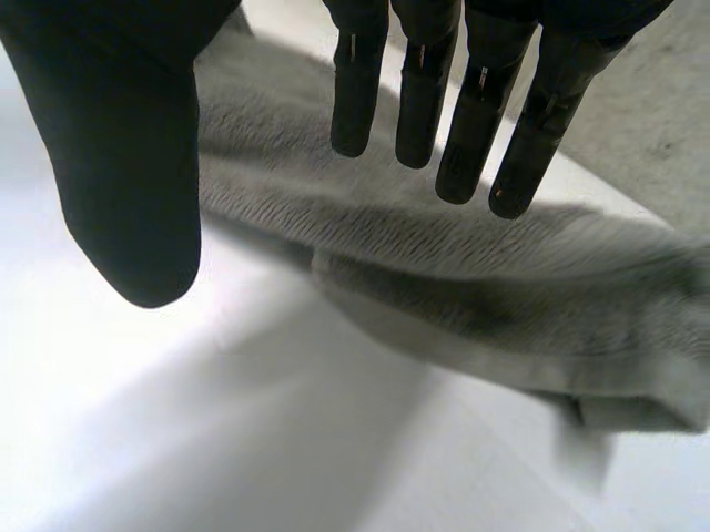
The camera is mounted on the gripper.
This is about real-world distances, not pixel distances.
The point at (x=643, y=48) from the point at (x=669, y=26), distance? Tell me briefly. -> ~1.2 inches
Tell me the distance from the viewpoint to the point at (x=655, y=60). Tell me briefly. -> The depth is 21.6 inches.
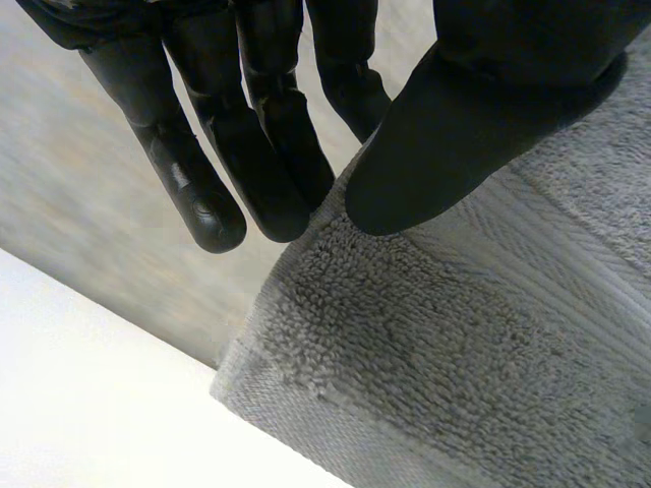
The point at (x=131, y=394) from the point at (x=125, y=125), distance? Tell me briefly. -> ~15.7 inches
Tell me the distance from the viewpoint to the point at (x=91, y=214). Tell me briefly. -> The depth is 24.7 inches.
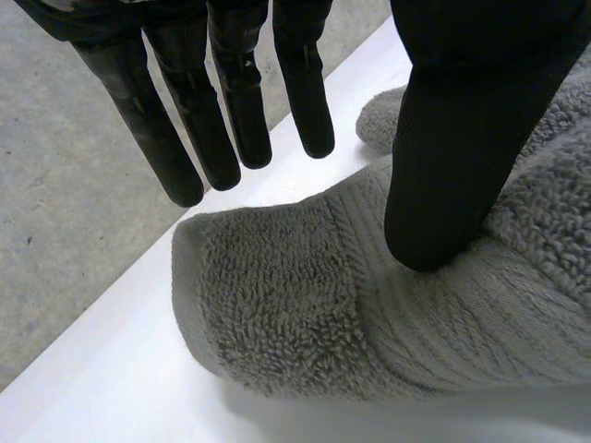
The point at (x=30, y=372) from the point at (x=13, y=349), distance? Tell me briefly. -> ~1.6 inches
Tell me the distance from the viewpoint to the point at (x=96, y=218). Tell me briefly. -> The depth is 17.5 inches.
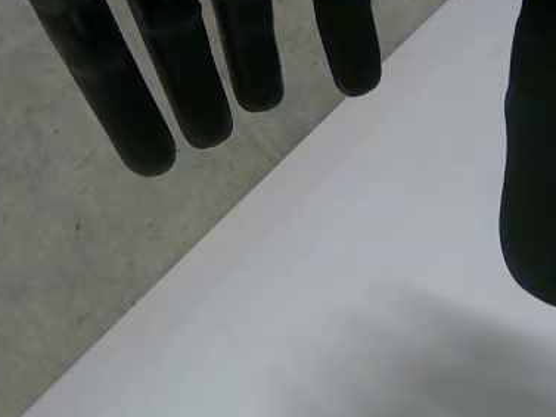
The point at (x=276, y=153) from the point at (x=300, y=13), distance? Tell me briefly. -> ~6.5 inches
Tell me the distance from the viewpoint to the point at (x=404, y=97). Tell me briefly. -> The depth is 21.4 inches.
